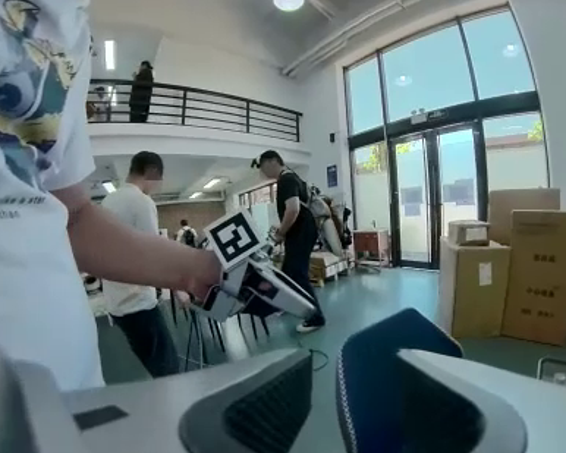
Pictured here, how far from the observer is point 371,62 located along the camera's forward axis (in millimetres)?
3893

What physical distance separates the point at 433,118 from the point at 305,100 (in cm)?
315.9

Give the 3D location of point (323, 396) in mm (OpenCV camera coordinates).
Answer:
(190, 1064, 1155)

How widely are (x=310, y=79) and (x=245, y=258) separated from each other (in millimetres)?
5927

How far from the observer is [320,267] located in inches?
133.21

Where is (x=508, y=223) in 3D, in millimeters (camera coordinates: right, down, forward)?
(2180, -85, 1462)

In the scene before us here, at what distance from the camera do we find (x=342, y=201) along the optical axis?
440.8 centimetres

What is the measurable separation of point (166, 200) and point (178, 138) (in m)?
3.755

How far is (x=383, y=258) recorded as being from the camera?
377.7 cm

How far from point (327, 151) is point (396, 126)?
1.564 m

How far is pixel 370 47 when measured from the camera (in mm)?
3678

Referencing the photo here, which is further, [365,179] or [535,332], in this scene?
[365,179]

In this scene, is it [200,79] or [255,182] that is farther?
[255,182]

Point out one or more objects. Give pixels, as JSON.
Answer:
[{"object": "backrest", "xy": [377, 406]}]

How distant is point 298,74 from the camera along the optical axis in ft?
16.804

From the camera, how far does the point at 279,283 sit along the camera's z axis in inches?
13.00

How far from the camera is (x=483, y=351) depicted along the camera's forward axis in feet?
3.477

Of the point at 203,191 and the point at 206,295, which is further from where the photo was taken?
the point at 203,191
